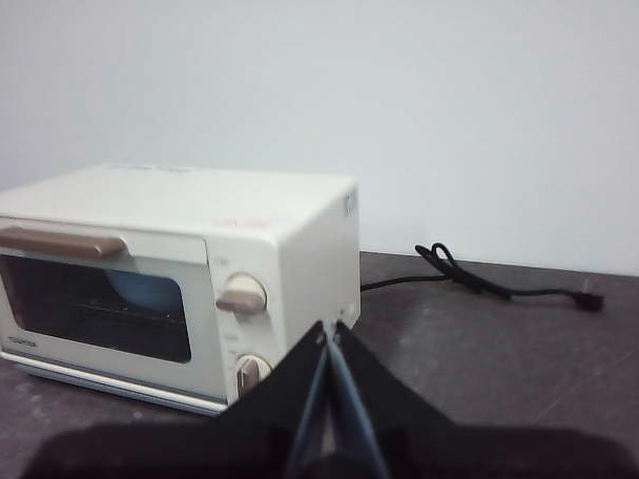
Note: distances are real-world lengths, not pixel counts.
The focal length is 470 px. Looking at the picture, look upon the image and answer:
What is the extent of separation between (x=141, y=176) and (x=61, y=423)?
27.2 cm

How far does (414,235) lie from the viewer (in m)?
0.809

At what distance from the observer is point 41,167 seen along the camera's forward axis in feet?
3.179

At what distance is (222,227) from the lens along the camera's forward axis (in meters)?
0.374

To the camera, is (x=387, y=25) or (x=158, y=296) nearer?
(x=158, y=296)

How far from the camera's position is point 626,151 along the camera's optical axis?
66.4 cm

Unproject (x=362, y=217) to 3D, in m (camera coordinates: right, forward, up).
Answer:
(0.074, 0.825, 0.038)

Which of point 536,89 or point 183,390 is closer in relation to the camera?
point 183,390

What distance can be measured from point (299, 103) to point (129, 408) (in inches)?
20.28

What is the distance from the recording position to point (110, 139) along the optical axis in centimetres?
90.3

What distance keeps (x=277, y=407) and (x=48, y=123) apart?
1.019m

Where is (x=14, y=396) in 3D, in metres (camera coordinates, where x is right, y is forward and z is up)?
(-0.323, 0.509, -0.167)

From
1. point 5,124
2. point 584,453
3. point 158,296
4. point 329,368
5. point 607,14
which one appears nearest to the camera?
point 584,453

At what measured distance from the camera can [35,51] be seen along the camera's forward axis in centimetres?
87.9

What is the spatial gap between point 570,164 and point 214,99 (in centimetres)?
57.4

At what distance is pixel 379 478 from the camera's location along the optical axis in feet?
0.239

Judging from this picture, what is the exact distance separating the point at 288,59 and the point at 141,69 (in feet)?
0.890

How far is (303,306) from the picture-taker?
1.333 feet

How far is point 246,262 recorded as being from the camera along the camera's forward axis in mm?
365

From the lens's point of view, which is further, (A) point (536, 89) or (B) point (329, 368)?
(A) point (536, 89)

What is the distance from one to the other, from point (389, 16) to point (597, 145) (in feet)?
1.154

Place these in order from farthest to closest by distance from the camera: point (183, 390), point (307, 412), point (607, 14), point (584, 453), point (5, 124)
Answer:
point (5, 124) → point (607, 14) → point (183, 390) → point (307, 412) → point (584, 453)

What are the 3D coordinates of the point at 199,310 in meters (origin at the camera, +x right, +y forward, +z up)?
(-0.102, 0.404, -0.060)
